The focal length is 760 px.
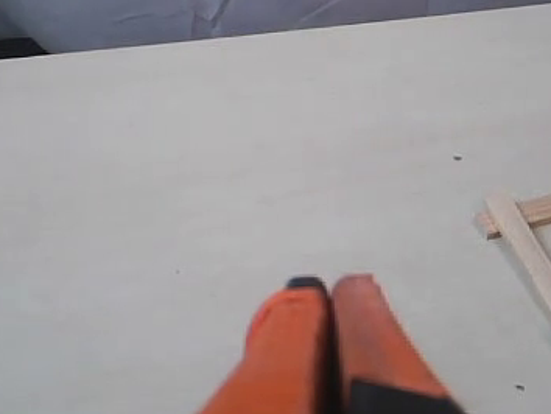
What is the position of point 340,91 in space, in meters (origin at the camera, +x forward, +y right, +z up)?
(0.629, 0.054, 0.096)

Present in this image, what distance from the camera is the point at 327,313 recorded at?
10.3 cm

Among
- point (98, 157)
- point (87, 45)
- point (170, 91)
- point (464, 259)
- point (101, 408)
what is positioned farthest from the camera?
point (87, 45)

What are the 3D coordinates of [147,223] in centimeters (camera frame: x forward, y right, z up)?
(52.4, -8.6, -1.0)

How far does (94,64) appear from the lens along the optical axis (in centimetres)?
65.1

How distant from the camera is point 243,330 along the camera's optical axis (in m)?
0.466

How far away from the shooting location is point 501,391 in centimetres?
43.6

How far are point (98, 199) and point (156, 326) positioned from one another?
116 millimetres

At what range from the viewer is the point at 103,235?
0.516m

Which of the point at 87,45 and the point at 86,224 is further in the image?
the point at 87,45

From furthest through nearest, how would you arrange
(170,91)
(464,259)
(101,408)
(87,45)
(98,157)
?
(87,45) > (170,91) > (98,157) > (464,259) > (101,408)

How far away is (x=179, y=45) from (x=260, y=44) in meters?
0.071

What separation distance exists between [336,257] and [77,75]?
28.4cm

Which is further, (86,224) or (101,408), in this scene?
(86,224)

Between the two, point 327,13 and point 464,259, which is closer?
point 464,259

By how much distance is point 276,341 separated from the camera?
0.096 meters

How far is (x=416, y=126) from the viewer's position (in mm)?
597

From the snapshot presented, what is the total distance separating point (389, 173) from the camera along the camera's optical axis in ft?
1.832

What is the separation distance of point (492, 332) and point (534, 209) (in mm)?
112

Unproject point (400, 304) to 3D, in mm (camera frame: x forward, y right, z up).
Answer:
(478, 77, -60)

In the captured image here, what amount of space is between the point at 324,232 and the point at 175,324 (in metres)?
0.117

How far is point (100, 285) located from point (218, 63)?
0.808ft

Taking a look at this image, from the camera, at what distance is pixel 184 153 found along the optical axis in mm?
574
